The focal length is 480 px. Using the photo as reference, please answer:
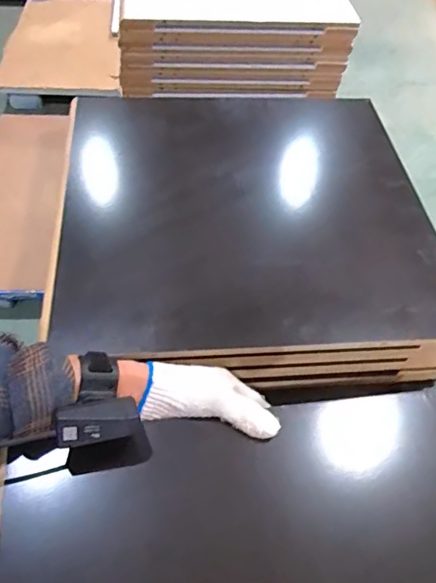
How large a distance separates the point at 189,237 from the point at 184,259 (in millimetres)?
34

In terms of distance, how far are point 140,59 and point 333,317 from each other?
0.748 m

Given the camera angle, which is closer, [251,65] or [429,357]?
[429,357]

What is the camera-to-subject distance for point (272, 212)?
63.1 centimetres

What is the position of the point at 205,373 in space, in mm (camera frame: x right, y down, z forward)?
(-13, 84, 500)

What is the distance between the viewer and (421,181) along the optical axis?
2328 millimetres

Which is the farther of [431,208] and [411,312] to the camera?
[431,208]

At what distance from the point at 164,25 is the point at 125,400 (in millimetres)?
818

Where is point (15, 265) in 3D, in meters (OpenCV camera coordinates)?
(-0.739, -0.096, 1.720)

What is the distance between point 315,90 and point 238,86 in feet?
0.587

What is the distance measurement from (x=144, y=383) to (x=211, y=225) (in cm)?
24.4

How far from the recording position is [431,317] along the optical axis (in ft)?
1.861

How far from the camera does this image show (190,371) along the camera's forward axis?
49.2cm

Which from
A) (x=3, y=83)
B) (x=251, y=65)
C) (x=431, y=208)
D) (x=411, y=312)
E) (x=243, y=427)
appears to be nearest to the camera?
(x=243, y=427)

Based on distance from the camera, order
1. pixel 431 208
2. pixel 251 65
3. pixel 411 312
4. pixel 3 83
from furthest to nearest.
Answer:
pixel 3 83, pixel 431 208, pixel 251 65, pixel 411 312

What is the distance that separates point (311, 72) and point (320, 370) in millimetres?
760

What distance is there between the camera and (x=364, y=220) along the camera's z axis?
63.8 cm

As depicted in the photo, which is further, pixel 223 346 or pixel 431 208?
pixel 431 208

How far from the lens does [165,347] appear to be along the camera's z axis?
51.1cm

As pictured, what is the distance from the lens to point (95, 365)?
1.472 ft

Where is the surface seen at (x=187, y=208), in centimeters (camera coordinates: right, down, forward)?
(-4.1, -11.1, 63.4)

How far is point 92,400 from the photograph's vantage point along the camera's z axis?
1.410 feet

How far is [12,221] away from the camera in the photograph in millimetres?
1698
